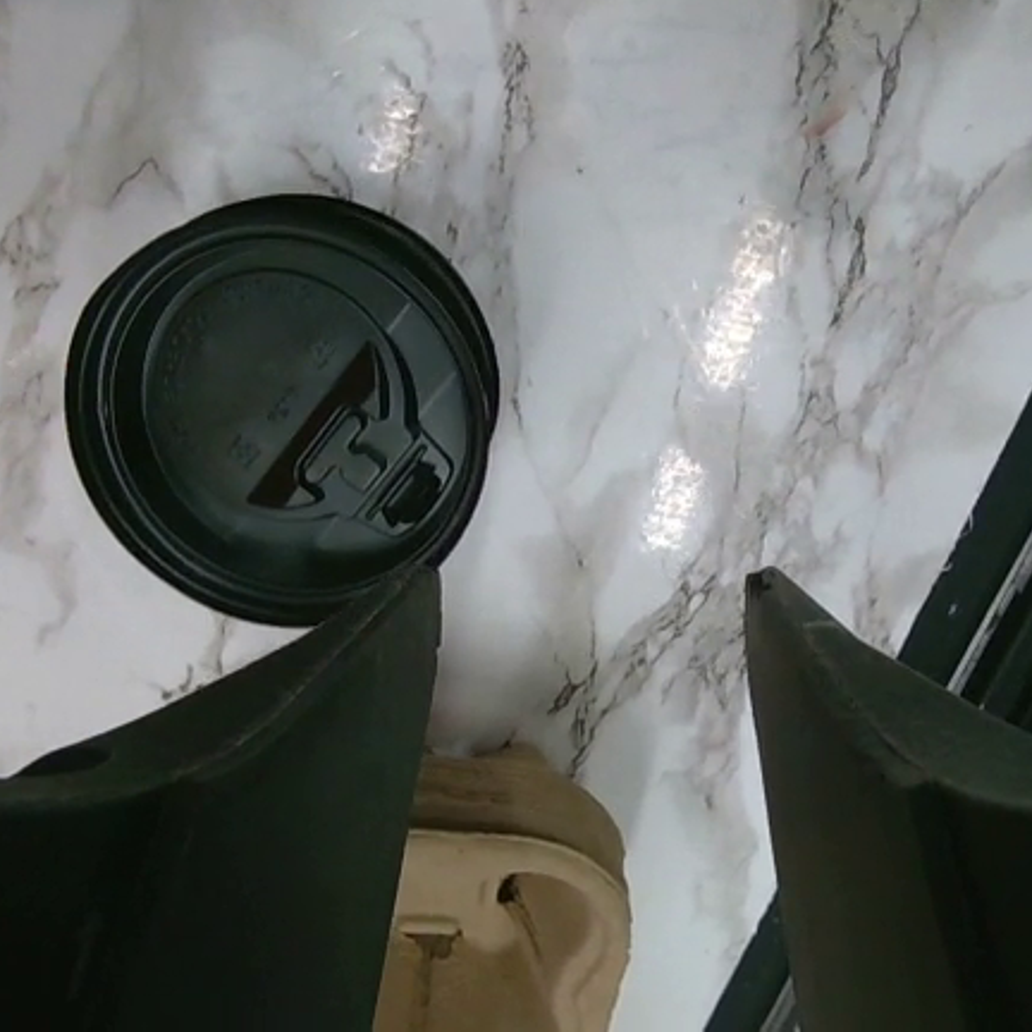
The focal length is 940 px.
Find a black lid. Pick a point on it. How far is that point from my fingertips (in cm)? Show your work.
Where the fingertips would meet: at (589, 588), depth ≈ 14.9 cm
Black lid: at (280, 373), depth ≈ 21.2 cm
Forward = object depth - fingertip depth = 21.2 - 14.9 = 6.3 cm
Right of the fingertips ≈ -7.3 cm
Down from the fingertips ≈ -4.1 cm
Distance = sqrt(forward^2 + right^2 + down^2) = sqrt(6.3^2 + (-7.3)^2 + (-4.1)^2) = 10.5 cm
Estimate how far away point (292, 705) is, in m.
0.088
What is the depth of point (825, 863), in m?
0.092
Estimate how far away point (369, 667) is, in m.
0.110
